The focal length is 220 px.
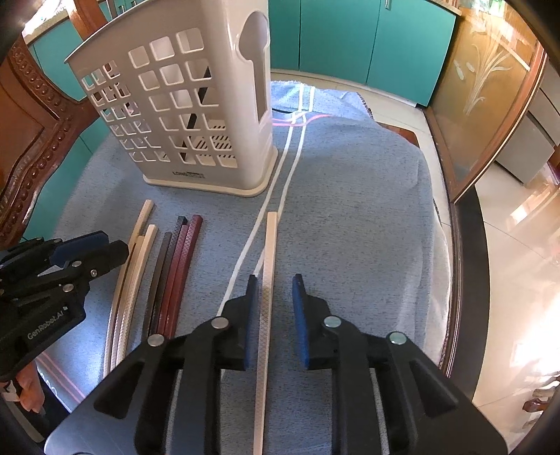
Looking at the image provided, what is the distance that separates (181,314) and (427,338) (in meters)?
0.172

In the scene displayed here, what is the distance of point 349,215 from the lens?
0.490 feet

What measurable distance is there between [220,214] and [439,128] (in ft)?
3.980

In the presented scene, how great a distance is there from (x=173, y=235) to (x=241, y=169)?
7.1 cm

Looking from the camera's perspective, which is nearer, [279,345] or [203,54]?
[203,54]

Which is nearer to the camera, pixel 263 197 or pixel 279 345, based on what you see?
pixel 279 345

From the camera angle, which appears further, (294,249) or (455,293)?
(455,293)

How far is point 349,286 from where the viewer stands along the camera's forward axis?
0.128 metres

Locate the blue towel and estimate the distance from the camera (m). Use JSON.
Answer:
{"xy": [350, 196], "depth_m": 0.156}

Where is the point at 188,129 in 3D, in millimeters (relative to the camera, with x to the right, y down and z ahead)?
(-56, -62, 119)

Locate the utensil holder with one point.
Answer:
(196, 115)

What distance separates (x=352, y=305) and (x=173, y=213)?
15.1cm

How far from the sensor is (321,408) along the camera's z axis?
94 millimetres

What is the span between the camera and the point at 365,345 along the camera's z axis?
6.3cm

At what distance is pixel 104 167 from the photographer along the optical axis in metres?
0.186

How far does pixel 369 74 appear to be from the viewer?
93.1cm

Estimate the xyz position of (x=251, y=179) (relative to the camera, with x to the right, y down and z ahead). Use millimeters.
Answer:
(-18, -36, 156)

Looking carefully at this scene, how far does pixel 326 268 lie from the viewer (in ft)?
0.444

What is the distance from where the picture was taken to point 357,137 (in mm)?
175
